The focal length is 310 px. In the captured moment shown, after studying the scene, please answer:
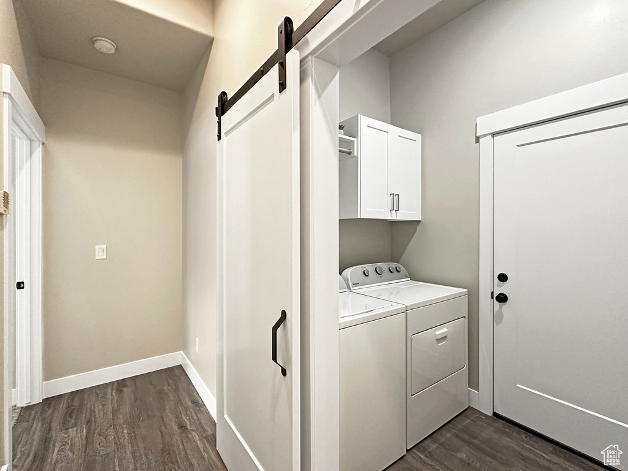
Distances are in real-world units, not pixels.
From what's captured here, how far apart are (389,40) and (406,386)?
8.72 feet

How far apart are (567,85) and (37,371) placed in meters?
4.06

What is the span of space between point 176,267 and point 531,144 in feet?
9.96

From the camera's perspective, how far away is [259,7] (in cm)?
144

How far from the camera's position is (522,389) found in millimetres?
2006

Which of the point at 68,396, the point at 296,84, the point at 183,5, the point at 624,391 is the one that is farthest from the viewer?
the point at 68,396

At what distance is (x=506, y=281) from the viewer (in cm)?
209

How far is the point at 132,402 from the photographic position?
2.31 metres

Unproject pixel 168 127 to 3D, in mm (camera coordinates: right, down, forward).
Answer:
(-1376, -1023, 2893)

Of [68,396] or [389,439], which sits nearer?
[389,439]

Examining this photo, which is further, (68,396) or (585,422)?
(68,396)

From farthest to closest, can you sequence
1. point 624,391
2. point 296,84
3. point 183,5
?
point 183,5 > point 624,391 > point 296,84

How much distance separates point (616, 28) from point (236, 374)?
272cm

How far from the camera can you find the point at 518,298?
204 cm

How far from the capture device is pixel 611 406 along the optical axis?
1.67m

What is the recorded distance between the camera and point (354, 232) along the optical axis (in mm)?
2574

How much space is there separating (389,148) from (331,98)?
128 cm

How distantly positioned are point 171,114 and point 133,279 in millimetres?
1575

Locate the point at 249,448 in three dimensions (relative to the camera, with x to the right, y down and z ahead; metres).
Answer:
(-0.30, 1.00, 1.44)

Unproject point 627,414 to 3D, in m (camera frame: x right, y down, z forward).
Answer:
(1.65, 0.94, 1.61)

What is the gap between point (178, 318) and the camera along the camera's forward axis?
117 inches

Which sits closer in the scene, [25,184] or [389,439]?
[389,439]

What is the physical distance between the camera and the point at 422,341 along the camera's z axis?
6.02 feet
